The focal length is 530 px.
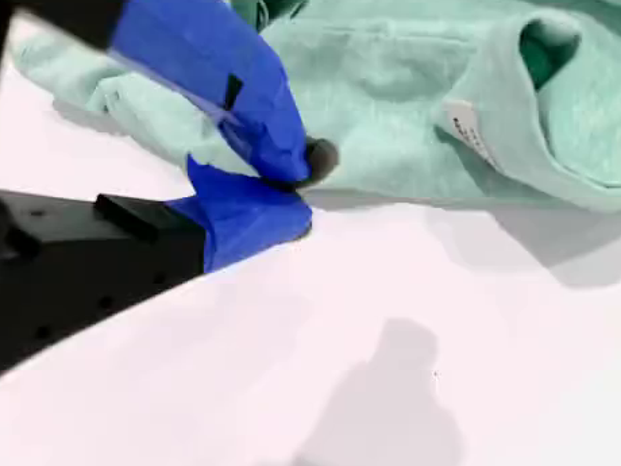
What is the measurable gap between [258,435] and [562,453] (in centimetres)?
9.4

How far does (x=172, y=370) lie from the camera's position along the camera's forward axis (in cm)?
20.0

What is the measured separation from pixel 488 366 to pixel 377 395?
35 millimetres

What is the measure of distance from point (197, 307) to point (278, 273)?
0.036 metres

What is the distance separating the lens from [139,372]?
20.6 cm

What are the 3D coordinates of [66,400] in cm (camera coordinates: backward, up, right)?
(-21.6, -6.8, -9.9)

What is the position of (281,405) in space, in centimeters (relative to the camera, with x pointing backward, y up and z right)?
(-17.8, -5.8, -1.0)

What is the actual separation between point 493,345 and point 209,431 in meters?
0.101

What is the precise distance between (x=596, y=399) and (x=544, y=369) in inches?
0.58

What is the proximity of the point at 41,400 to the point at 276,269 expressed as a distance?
117mm

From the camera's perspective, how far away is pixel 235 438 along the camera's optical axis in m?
0.181

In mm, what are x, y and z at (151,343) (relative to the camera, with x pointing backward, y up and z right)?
(-208, -43, -62)

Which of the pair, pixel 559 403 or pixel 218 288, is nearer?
pixel 559 403

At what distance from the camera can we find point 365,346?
0.172m

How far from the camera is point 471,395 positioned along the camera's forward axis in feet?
0.503

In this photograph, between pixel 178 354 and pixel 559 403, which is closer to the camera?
pixel 559 403

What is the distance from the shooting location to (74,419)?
0.691 ft

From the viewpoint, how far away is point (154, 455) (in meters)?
0.191

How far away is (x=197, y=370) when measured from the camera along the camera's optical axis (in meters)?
0.196

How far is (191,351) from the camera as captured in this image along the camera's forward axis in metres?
0.200

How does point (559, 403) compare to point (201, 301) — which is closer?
point (559, 403)
